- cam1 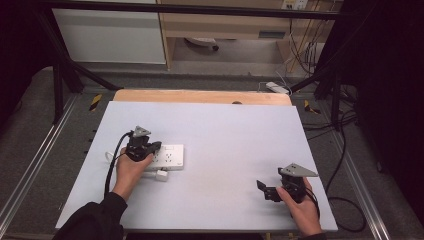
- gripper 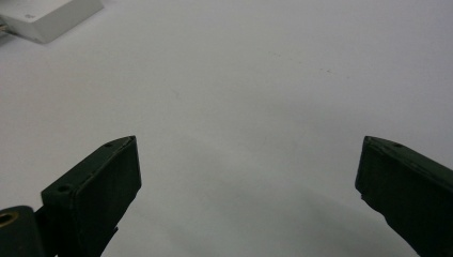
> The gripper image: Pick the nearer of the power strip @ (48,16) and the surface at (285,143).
The surface at (285,143)
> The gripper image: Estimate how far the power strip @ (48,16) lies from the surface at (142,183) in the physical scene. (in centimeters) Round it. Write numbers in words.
Twenty-three centimetres
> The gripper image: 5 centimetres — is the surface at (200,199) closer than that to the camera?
Nope
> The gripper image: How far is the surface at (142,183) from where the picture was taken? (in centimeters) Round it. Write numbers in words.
Fourteen centimetres
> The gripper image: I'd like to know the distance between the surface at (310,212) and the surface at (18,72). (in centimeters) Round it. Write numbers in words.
Twenty-eight centimetres
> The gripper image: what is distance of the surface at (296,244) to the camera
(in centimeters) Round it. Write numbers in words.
Eleven centimetres
